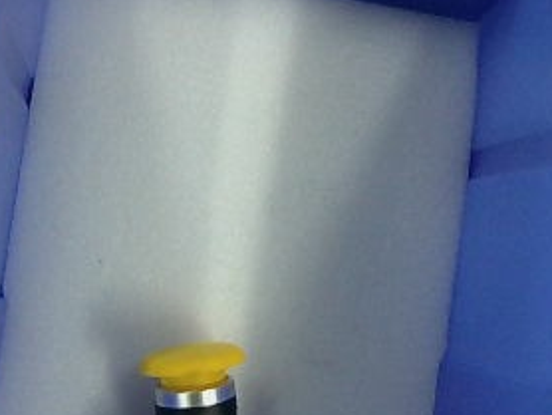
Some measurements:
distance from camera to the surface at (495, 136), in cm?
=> 36 cm
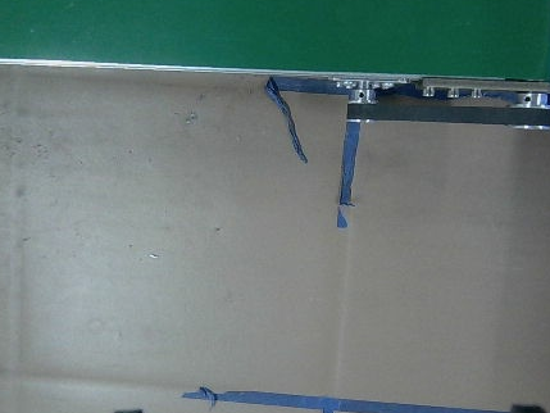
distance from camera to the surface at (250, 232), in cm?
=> 45 cm
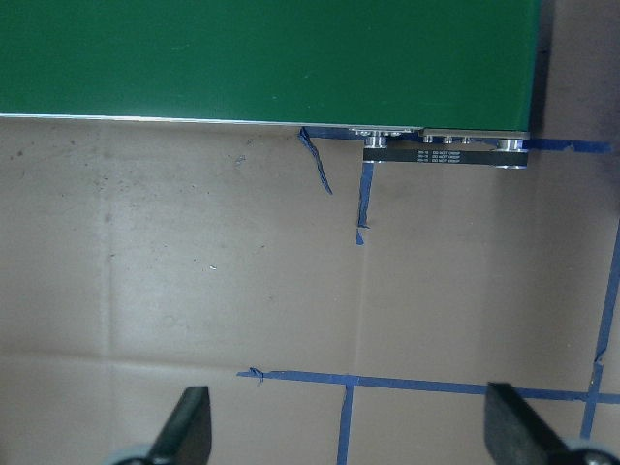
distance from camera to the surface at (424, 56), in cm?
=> 33 cm
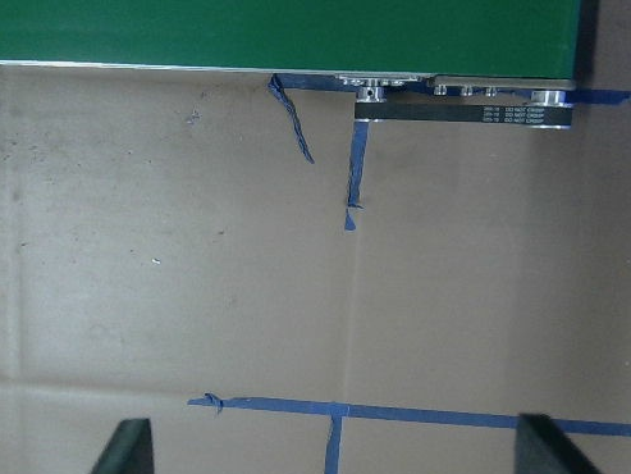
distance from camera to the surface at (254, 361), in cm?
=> 45 cm
